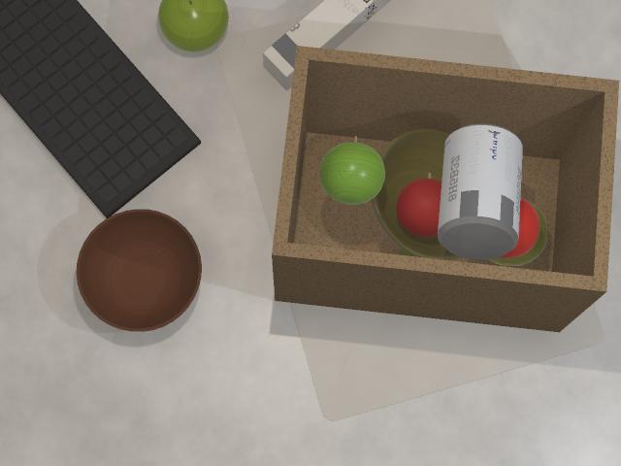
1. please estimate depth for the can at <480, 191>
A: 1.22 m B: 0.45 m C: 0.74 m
A
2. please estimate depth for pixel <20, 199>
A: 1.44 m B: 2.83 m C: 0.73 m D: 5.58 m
A
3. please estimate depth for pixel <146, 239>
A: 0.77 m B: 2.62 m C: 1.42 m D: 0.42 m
C
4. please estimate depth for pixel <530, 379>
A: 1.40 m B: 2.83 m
A
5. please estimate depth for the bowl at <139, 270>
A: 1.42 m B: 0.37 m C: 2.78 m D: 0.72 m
A
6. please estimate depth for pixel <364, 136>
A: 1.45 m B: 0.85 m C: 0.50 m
A
